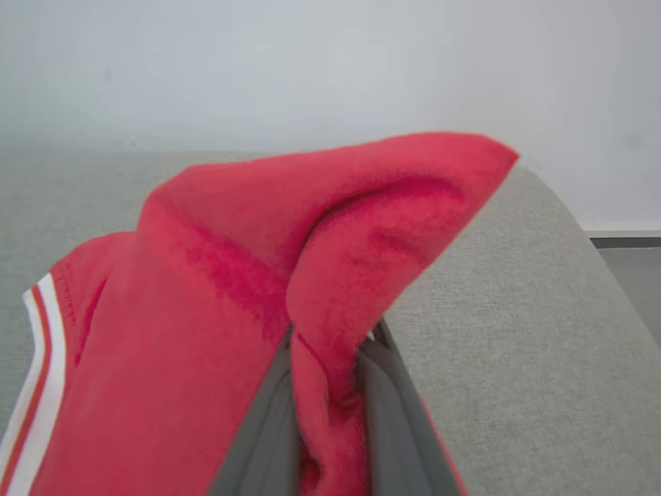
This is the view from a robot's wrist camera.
How far does the camera sit from the point at 237,63? Answer in mm.
383 millimetres
How far away from the viewer does the point at 389,58 sit? Answer in mm.
378 millimetres
I want to know how far the point at 574,467 is from the camera. Answer in mm.
148 millimetres
When you look at this picture and think about how far things are from the camera, which would you say is nearer, the point at 529,466 or the point at 118,80?
The point at 529,466
How far is it from the point at 524,188 over to the point at 574,467? Answer in mm.
225 millimetres
